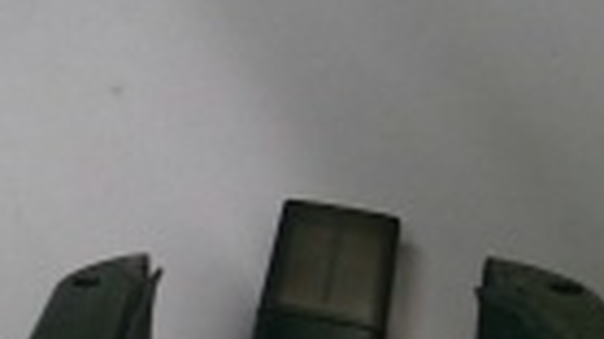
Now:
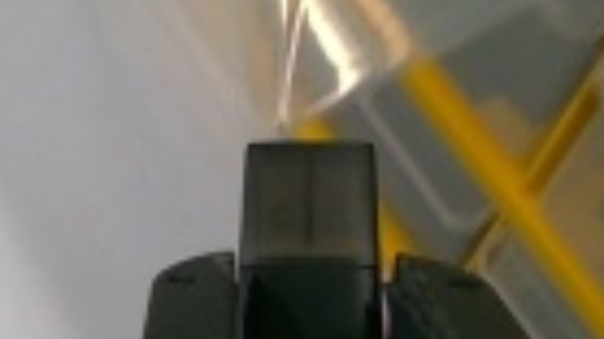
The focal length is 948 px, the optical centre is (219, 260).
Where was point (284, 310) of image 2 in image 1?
on the gripper
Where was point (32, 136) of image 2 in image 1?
out of view
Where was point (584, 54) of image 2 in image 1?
out of view
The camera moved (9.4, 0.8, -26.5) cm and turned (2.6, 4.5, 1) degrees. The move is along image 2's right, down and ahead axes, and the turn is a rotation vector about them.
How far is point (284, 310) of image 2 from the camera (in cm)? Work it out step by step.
Same point in image 1: it moves with the camera, so can't triangulate
Depth ≈ 8.8 cm
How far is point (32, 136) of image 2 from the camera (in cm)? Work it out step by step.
Same point in image 1: out of view, so can't triangulate
Depth ≈ 41.8 cm
